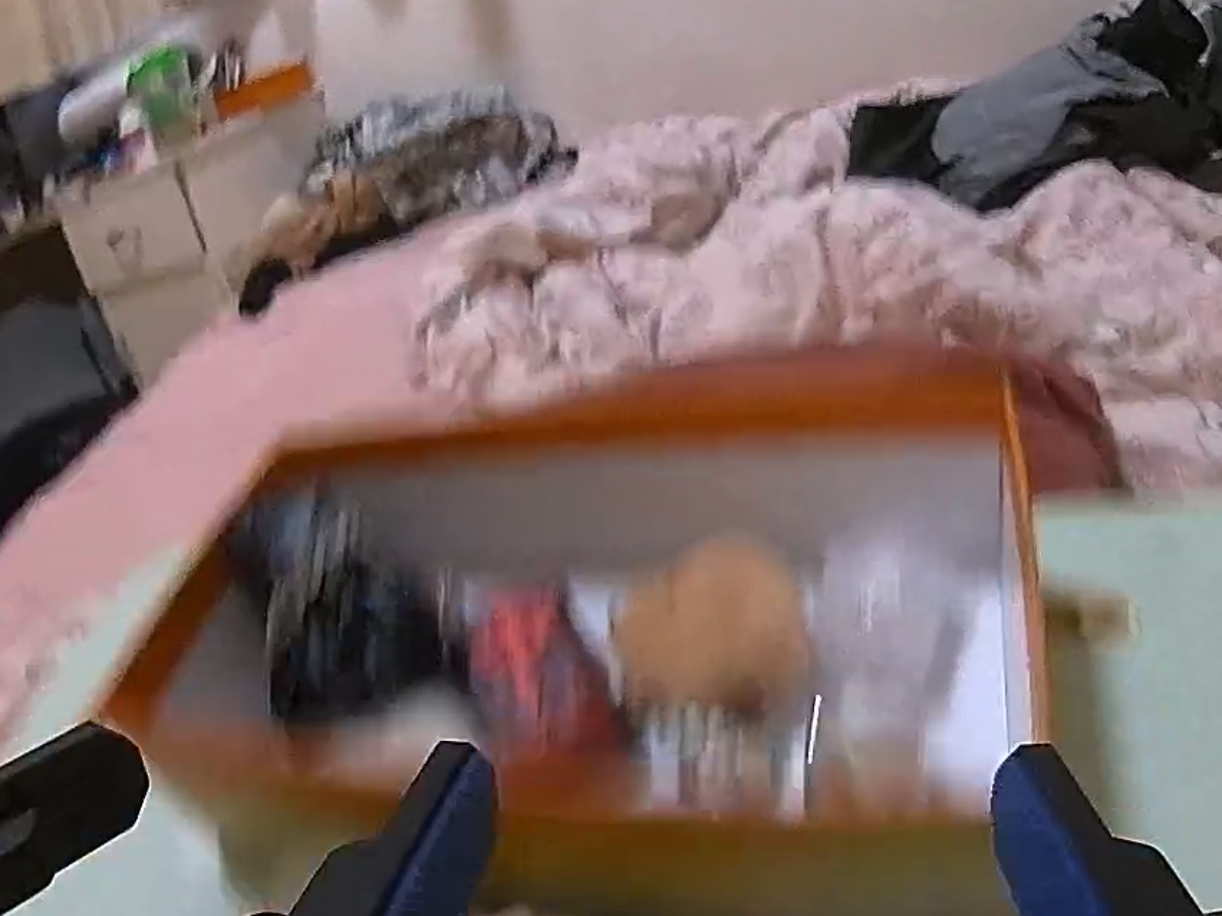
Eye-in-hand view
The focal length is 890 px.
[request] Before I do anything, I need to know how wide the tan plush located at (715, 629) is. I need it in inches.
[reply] 2.0
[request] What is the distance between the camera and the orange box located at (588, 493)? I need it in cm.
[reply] 26.4
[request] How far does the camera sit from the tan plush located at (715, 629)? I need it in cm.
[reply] 22.5
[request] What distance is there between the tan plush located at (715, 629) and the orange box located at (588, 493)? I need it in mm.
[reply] 67
